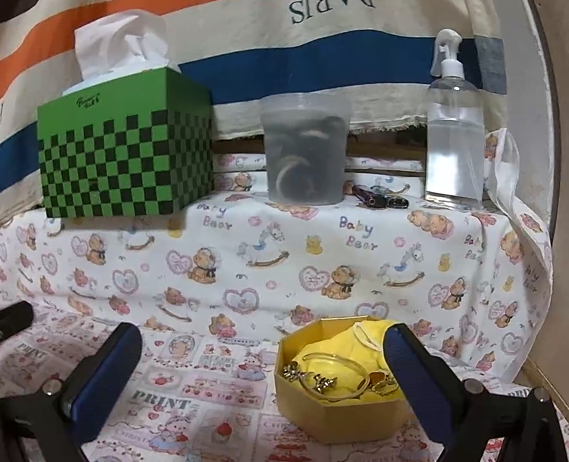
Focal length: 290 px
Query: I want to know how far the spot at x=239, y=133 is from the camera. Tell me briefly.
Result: 33.5 centimetres.
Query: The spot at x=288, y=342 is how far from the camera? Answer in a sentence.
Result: I'd estimate 23.5 centimetres.
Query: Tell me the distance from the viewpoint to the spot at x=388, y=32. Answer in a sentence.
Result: The camera is 25.5 centimetres from the spot at x=388, y=32.
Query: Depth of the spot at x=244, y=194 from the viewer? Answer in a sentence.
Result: It's about 30.8 centimetres away.
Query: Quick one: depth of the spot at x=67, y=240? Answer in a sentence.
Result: The spot at x=67, y=240 sits about 26.6 centimetres away.
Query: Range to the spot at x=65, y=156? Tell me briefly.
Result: 21.8 centimetres, roughly.
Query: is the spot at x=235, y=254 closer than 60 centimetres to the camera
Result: yes
